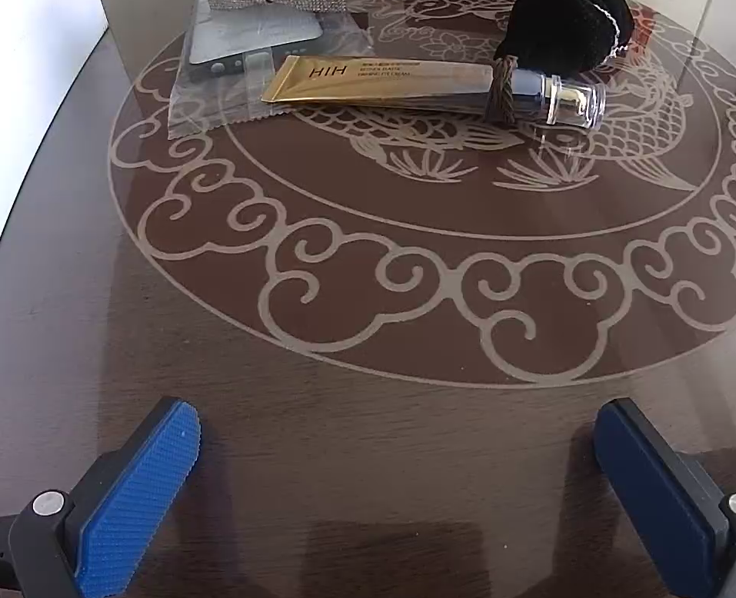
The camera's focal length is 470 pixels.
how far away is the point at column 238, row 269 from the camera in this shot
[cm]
About 14.4 cm
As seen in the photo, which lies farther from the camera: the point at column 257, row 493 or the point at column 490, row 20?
The point at column 490, row 20
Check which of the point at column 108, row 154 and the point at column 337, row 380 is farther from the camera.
The point at column 108, row 154
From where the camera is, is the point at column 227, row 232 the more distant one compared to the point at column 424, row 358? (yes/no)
Yes
